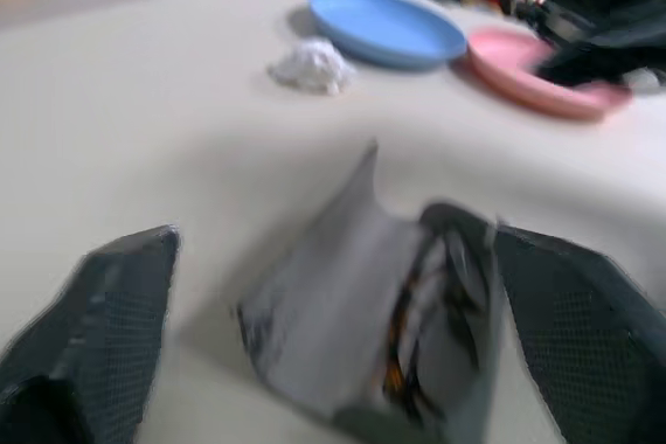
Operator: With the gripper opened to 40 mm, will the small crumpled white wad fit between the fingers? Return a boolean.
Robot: False
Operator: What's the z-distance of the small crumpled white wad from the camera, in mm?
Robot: Close to 395 mm.
